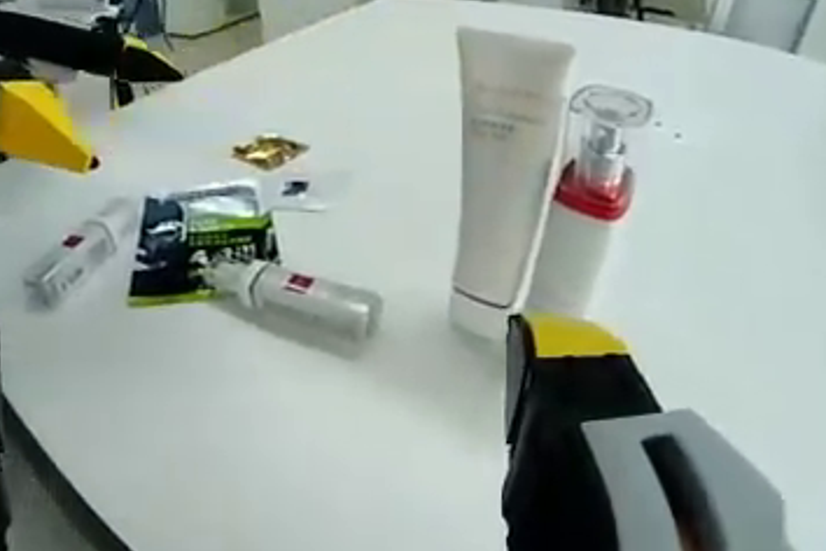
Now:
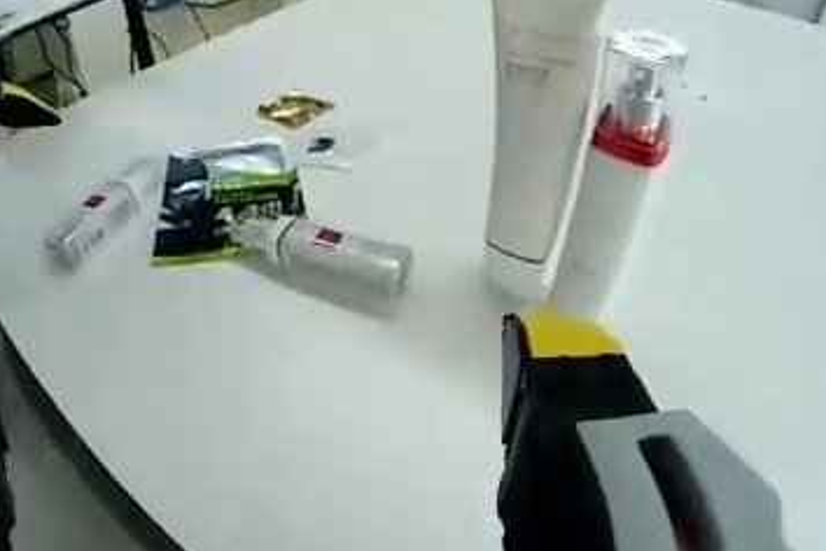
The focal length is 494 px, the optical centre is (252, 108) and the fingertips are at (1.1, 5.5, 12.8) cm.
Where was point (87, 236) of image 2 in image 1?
[65, 275]
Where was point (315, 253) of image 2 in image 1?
[286, 297]
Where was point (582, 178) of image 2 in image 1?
[545, 231]
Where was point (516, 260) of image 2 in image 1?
[483, 305]
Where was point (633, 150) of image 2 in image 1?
[595, 205]
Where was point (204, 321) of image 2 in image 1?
[177, 358]
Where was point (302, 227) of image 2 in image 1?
[274, 272]
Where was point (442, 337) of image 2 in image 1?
[411, 378]
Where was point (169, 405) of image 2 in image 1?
[145, 440]
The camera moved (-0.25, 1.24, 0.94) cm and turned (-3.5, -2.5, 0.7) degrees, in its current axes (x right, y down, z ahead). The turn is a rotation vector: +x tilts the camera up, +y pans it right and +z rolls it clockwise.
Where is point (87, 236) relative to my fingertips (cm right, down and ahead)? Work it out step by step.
Match in image 1: (65, 275)
Lens distortion: too large to triangulate
Estimated depth ≈ 35.5 cm
Right of the camera ≈ -12.6 cm
Down from the camera ≈ 9.9 cm
From the fingertips = (right, down, depth) - fingertips = (-12.6, 9.9, 35.5) - (1.1, 5.5, 12.8) = (-13.7, 4.4, 22.7) cm
Is that point where the fingertips would close? no
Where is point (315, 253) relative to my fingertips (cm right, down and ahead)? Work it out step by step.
Match in image 1: (286, 297)
Lens distortion: too large to triangulate
Estimated depth ≈ 29.4 cm
Right of the camera ≈ 3.9 cm
Down from the camera ≈ 9.0 cm
From the fingertips = (right, down, depth) - fingertips = (3.9, 9.0, 29.4) - (1.1, 5.5, 12.8) = (2.8, 3.5, 16.6) cm
Is that point where the fingertips would close? no
